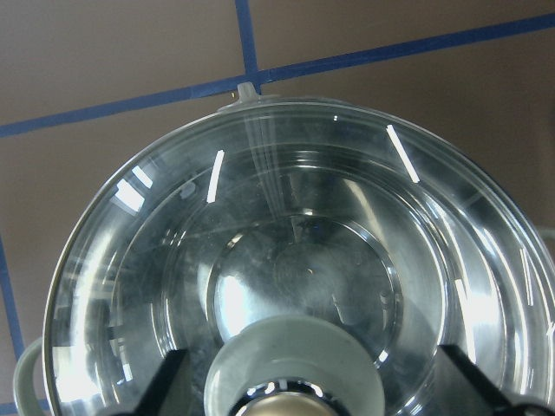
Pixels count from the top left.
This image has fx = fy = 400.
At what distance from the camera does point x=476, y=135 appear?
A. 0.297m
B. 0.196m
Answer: A
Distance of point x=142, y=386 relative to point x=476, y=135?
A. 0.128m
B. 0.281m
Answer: B
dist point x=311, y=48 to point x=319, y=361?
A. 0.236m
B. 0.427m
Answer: A
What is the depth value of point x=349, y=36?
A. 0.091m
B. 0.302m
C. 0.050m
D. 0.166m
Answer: B
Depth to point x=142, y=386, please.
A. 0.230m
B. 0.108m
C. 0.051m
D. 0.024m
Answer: A
